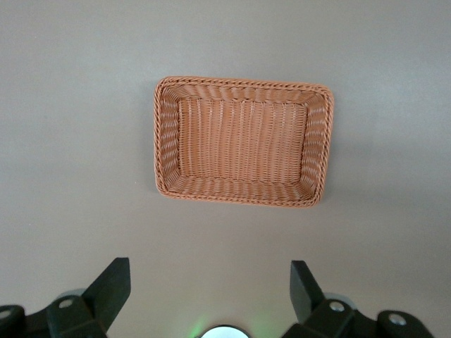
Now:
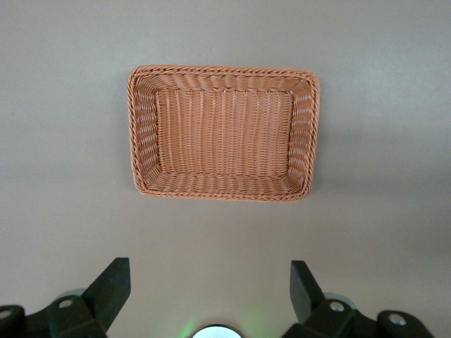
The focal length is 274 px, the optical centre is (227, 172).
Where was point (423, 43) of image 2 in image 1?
[433, 62]
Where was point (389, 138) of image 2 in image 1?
[398, 150]
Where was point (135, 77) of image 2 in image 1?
[162, 87]
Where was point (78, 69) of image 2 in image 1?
[108, 77]
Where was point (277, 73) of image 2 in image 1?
[294, 87]
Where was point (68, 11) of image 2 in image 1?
[103, 25]
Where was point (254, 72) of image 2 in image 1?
[272, 85]
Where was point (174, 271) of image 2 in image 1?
[187, 271]
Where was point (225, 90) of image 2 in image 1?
[244, 101]
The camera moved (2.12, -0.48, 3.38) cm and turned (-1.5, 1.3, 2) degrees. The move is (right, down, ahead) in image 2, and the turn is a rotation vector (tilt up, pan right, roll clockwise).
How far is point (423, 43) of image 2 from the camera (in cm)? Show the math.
Same point in image 1: (433, 62)
Lens distortion: small
Without the rotation = (433, 62) rotated by (1.5, -1.3, -2) degrees = (422, 48)
Shift in y = 48 - 43 = 5 px, too small to triangulate
Depth: about 51.4 cm
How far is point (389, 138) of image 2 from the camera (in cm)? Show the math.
Same point in image 1: (398, 150)
Lens distortion: small
Without the rotation = (398, 150) rotated by (1.5, -1.3, -2) degrees = (389, 137)
Shift in y = 137 - 138 = -1 px, too small to triangulate
Depth: about 56.1 cm
